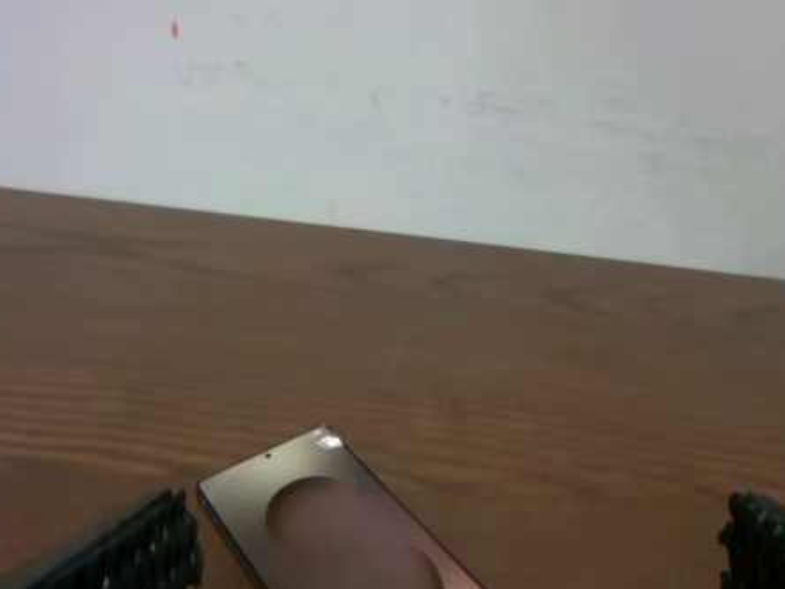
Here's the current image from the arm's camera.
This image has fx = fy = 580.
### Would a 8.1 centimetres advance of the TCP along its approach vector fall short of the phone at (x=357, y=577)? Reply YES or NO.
YES

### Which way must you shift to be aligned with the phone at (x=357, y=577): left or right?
left

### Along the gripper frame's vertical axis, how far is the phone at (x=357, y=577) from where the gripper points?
14.8 centimetres down

